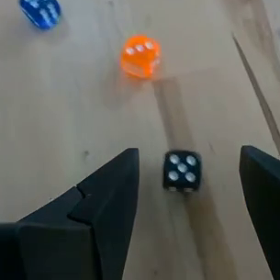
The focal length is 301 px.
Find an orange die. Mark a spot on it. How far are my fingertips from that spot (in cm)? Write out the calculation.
Where the fingertips would meet: pixel (195, 165), depth: about 10.9 cm
Orange die: pixel (140, 56), depth: about 12.7 cm
Forward = object depth - fingertip depth = 12.7 - 10.9 = 1.8 cm
Right of the fingertips: about -2.2 cm
Down from the fingertips: about -4.3 cm
Total distance = sqrt(forward^2 + right^2 + down^2) = sqrt(1.8^2 + (-2.2)^2 + (-4.3)^2) = 5.2 cm
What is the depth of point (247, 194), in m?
0.107
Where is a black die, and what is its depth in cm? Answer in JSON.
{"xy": [181, 171], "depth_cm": 10.7}
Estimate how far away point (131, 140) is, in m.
0.125
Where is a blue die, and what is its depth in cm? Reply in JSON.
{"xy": [39, 5], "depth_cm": 13.7}
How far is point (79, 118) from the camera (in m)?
0.129
